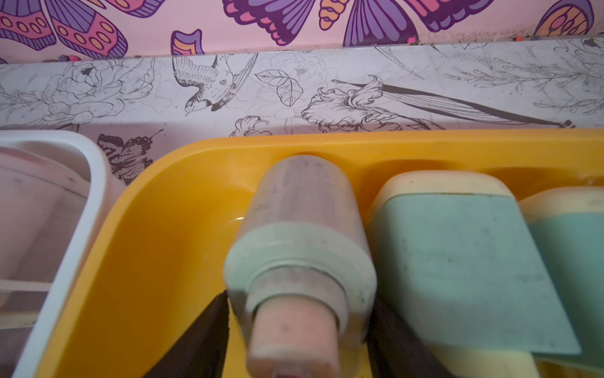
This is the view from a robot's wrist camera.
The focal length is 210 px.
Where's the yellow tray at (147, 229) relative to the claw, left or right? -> The answer is left.
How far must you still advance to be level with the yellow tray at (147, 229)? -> Approximately 0.030 meters.
